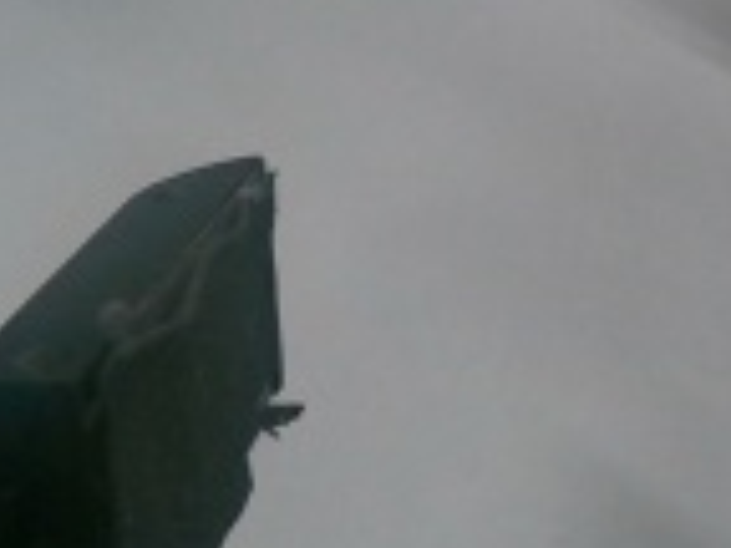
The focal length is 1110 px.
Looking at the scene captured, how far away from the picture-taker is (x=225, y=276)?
8.8 cm

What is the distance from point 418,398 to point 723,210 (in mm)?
59

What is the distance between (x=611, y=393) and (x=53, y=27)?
12.9 centimetres

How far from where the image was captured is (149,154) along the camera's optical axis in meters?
0.197

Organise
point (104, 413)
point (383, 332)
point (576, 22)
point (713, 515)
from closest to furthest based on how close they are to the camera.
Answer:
1. point (104, 413)
2. point (713, 515)
3. point (383, 332)
4. point (576, 22)

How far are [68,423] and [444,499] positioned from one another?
92mm

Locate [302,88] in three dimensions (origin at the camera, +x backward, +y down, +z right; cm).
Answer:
(-20.2, -3.4, -1.1)

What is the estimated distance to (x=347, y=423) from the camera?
0.163m

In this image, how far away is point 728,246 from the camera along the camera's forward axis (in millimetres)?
170

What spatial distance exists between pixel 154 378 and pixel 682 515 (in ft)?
0.309

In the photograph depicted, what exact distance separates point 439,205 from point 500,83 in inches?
1.17

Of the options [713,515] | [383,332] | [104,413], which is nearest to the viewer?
[104,413]

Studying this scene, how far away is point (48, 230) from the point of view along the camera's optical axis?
0.190 meters

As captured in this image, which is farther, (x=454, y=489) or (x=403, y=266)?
(x=403, y=266)

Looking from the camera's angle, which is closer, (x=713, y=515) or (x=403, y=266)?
(x=713, y=515)

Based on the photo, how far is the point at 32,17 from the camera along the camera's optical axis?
0.221 metres

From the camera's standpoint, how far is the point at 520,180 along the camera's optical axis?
18.4cm

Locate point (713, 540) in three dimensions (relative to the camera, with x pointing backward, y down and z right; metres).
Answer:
(-0.144, 0.035, 0.046)

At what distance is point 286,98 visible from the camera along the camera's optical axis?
20.1 centimetres

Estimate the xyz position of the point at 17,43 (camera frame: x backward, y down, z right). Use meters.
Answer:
(-0.217, -0.044, -0.064)

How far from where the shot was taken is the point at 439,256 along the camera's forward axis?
0.580 feet

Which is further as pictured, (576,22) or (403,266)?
(576,22)

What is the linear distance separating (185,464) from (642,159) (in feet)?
0.400
